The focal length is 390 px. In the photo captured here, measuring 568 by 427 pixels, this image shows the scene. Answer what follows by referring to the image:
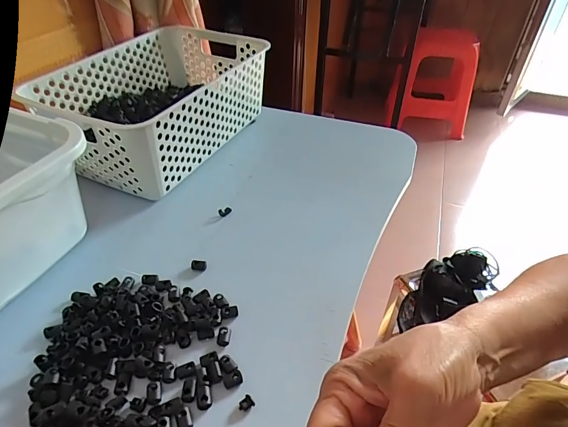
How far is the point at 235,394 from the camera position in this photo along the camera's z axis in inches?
11.68

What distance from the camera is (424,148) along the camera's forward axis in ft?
5.78

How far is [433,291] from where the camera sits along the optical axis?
78.6cm

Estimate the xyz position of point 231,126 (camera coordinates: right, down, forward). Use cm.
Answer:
(-7.6, -12.6, 56.0)

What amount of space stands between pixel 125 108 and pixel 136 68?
9.1 cm

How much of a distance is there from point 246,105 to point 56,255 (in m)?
0.32

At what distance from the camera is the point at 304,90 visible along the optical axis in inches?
66.72

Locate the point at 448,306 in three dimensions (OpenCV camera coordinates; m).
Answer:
(0.337, 0.189, 0.786)

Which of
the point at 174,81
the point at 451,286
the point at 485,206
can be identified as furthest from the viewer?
the point at 485,206

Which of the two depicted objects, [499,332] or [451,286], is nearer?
[499,332]

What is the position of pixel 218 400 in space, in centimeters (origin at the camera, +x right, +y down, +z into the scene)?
(-5.0, 14.2, 29.3)

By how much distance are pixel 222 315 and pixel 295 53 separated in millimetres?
1402

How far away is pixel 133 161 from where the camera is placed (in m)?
0.43

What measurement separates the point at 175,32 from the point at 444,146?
1483 millimetres

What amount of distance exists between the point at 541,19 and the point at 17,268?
1.95 meters

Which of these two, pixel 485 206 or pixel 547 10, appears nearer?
pixel 547 10

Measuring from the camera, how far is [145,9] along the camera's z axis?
1.934 ft

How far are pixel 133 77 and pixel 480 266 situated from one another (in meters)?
0.78

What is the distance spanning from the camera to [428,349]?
21.1cm

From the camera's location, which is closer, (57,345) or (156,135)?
(57,345)

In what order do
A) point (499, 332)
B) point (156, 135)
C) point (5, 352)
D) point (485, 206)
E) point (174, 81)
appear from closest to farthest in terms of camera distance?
point (499, 332) < point (5, 352) < point (156, 135) < point (174, 81) < point (485, 206)

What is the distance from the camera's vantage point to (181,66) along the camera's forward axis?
0.66m

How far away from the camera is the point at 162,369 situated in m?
0.31
